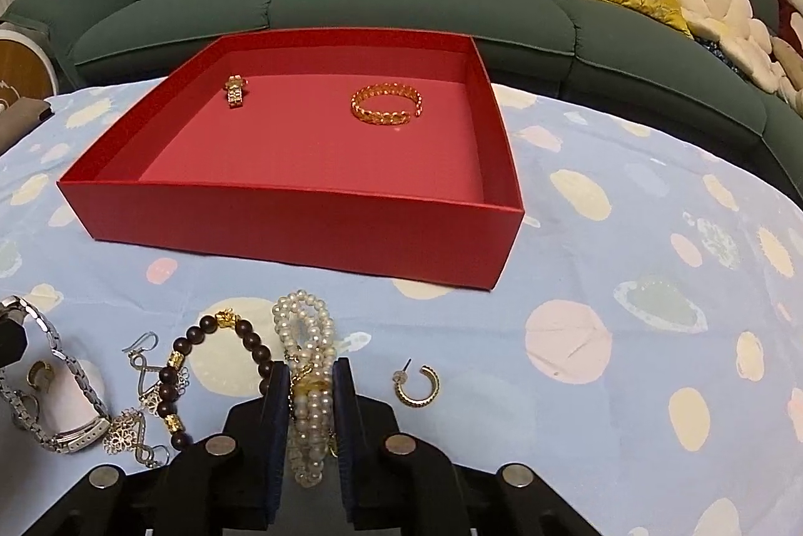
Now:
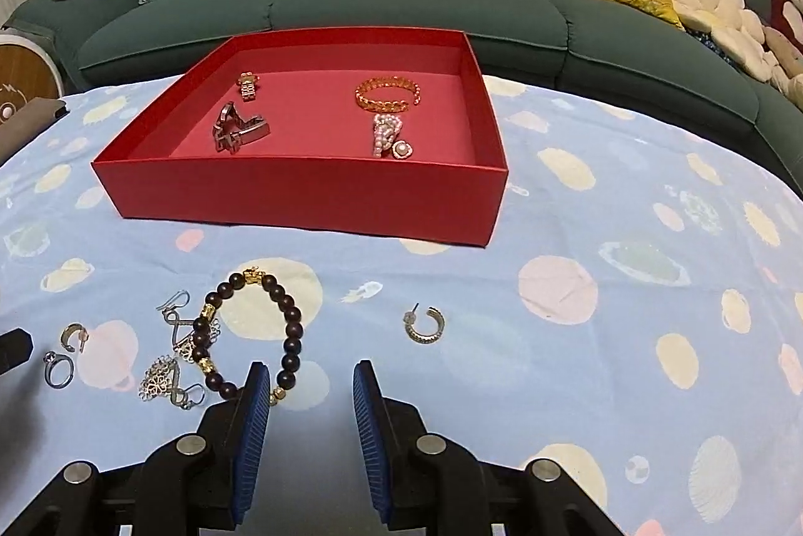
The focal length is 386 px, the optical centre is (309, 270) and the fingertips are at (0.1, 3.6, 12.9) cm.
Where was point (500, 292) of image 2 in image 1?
[504, 346]
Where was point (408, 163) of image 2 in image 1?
[404, 198]
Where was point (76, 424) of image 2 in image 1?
[45, 469]
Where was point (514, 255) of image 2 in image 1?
[521, 300]
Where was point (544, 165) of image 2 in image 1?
[556, 190]
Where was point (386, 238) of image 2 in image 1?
[378, 278]
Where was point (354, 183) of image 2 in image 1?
[344, 214]
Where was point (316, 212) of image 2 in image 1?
[301, 245]
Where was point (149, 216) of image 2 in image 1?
[121, 240]
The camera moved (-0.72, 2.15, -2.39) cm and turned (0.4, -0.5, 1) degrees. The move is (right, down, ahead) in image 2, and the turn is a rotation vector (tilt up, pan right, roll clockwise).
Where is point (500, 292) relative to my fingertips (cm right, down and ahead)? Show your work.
Same point in image 1: (504, 346)
Lens distortion: too large to triangulate
Depth ≈ 17.3 cm
Right of the camera ≈ 9.4 cm
Down from the camera ≈ 1.1 cm
Offset = (right, down, depth) − fingertips = (9.4, 1.1, 17.3) − (0.1, 3.6, 12.9) = (9.3, -2.5, 4.4) cm
Is that point where the fingertips would close? no
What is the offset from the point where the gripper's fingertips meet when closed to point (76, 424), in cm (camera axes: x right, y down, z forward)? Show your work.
Same point in image 1: (45, 469)
Lens distortion: too large to triangulate
Depth ≈ 15.6 cm
Right of the camera ≈ -11.6 cm
Down from the camera ≈ 7.7 cm
Offset = (right, down, depth) − fingertips = (-11.6, 7.7, 15.6) − (0.1, 3.6, 12.9) = (-11.7, 4.1, 2.7) cm
Is that point where the fingertips would close? no
